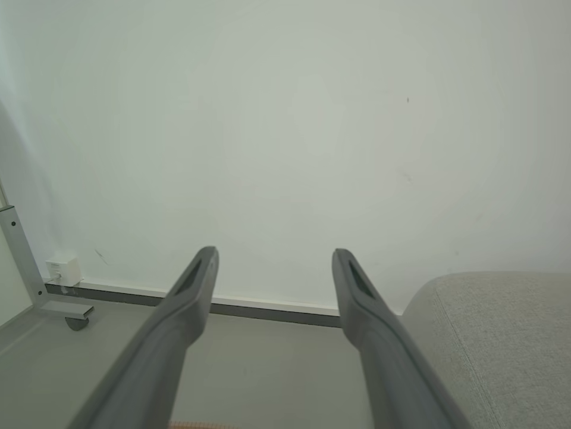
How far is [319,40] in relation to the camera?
0.605 meters

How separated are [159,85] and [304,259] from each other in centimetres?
54.9

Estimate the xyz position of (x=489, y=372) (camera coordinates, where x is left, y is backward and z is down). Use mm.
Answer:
(-211, -287, 163)

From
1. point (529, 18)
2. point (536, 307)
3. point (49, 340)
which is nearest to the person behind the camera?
point (536, 307)

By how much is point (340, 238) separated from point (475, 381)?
46.2 cm

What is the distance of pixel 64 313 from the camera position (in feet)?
2.610

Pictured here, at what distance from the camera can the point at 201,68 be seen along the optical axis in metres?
0.666

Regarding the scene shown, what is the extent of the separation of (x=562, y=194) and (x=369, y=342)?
770 millimetres

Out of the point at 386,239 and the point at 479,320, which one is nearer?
the point at 479,320

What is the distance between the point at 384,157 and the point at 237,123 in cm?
34.0

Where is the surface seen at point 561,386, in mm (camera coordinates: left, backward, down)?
(-252, -246, 156)

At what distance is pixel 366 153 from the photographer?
655mm

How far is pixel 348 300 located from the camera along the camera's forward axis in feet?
0.287

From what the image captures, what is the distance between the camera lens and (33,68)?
2.424ft

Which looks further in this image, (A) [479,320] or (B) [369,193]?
(B) [369,193]

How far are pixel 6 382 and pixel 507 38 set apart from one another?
132.5cm

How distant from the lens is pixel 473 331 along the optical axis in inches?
13.30

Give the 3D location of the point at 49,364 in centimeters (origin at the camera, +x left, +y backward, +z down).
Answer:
(62.1, -70.2, 39.2)

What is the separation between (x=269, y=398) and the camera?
61.1 cm

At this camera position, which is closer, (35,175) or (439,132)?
(439,132)

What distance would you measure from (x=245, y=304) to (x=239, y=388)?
24.6 centimetres

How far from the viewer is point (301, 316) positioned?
82.3 centimetres

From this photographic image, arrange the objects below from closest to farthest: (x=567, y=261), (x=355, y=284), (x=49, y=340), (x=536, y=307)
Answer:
(x=355, y=284), (x=536, y=307), (x=567, y=261), (x=49, y=340)
